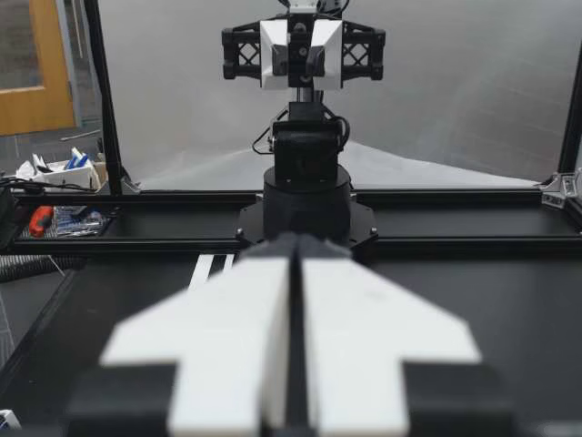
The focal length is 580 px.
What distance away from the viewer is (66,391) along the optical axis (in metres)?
0.538

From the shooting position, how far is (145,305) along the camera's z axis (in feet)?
2.166

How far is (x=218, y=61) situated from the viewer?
3.133 ft
